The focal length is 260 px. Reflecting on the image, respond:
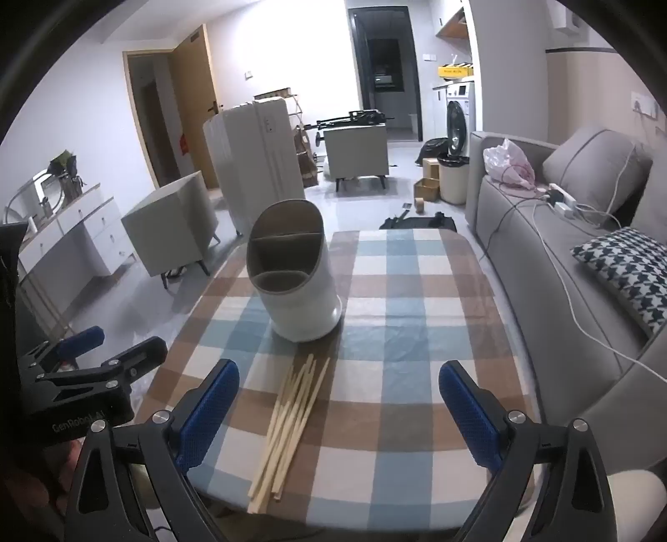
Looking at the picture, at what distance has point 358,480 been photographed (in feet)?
0.725

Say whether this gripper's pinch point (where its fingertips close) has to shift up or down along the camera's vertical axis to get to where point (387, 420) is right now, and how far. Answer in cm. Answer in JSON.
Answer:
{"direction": "down", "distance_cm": 11.8}

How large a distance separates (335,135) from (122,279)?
1.860 m

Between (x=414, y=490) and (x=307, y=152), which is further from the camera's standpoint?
(x=307, y=152)

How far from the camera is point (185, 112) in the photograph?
6.968 ft

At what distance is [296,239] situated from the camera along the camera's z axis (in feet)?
1.094

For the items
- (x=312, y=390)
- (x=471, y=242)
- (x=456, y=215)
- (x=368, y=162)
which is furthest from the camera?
(x=368, y=162)

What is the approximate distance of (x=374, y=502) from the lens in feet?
0.654

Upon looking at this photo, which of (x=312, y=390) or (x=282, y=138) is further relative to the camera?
(x=282, y=138)

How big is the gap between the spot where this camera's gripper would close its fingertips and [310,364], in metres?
0.231

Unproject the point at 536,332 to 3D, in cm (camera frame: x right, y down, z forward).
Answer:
(52.8, 11.3, 53.8)

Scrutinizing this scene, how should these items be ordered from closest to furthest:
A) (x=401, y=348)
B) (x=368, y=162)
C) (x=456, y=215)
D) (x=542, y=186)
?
(x=401, y=348)
(x=542, y=186)
(x=456, y=215)
(x=368, y=162)

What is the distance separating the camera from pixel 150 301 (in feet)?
3.696

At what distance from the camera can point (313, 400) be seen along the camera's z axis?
0.992 feet

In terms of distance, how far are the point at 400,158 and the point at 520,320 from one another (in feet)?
7.774

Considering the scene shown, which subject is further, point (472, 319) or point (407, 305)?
point (407, 305)

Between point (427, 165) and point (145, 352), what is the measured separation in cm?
202.8

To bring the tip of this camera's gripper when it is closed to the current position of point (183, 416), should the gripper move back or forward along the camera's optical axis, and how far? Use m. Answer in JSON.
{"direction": "back", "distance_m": 0.061}

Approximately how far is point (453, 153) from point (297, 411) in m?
2.112

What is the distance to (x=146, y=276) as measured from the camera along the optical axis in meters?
1.356

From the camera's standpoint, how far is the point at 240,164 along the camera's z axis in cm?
90.2

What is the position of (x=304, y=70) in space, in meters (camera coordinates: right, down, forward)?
(-0.389, -2.379, 2.001)

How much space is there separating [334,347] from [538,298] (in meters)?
0.560

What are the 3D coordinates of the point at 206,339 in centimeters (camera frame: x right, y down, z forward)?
(-23.8, 8.7, 40.7)

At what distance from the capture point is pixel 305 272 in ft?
1.153

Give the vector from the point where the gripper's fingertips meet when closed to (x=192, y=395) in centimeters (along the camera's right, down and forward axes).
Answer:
(-5.8, 0.4, -4.9)

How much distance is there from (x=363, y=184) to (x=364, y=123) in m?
0.503
